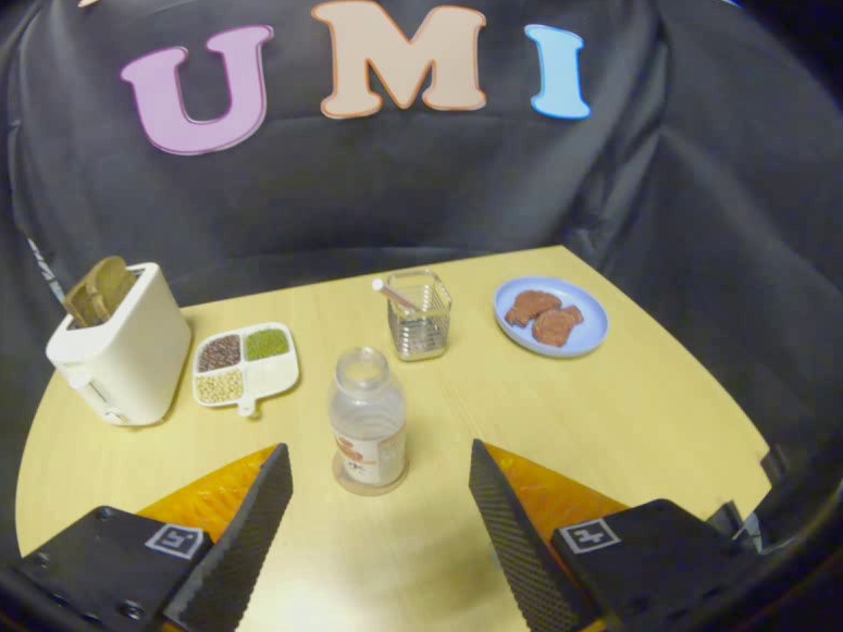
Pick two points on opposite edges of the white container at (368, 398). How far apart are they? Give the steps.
Actual size ≈ 5.7 cm
Edges: (330, 420), (405, 419)
Apparent size = √((405 − 330)² + (420 − 419)²) = 75 px
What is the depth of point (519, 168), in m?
0.734
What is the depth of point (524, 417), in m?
0.412
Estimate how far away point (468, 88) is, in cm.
58.2
